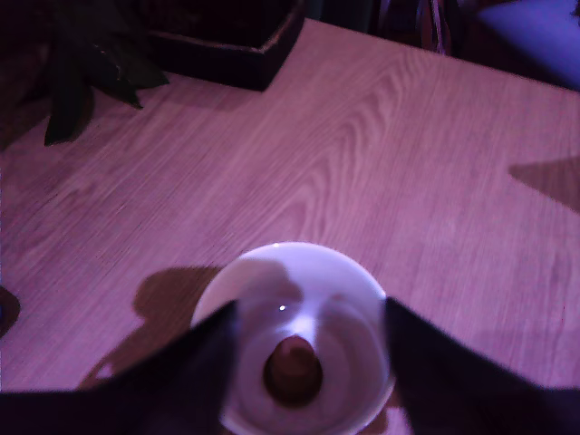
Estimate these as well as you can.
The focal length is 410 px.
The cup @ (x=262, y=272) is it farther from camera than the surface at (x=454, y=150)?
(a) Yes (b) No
b
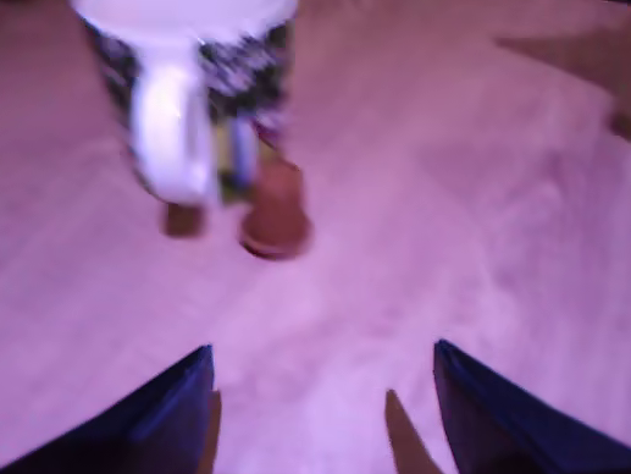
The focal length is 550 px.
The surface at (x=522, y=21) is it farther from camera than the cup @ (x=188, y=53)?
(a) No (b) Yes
b
